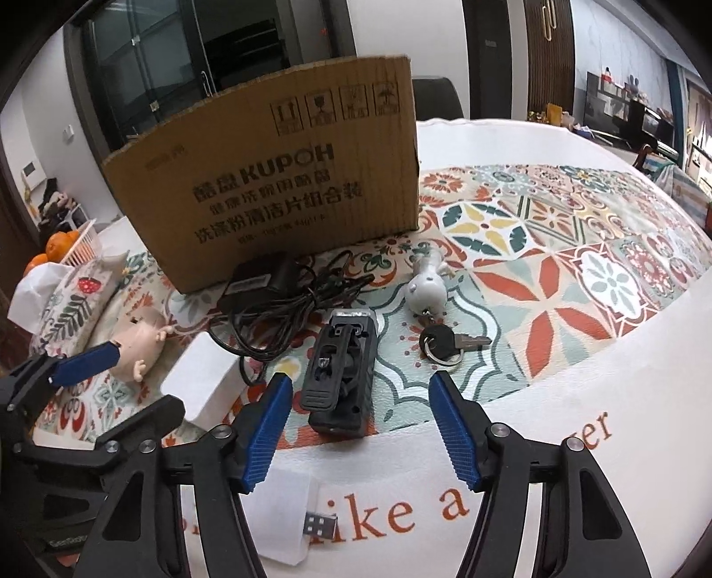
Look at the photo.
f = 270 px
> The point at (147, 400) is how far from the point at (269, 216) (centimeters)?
17.4 centimeters
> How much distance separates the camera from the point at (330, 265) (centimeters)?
21.4 centimeters
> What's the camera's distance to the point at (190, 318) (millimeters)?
205 millimeters
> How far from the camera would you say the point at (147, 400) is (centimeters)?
15.7 centimeters
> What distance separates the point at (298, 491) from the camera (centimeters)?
10.1 centimeters
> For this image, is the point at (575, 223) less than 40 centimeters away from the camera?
yes
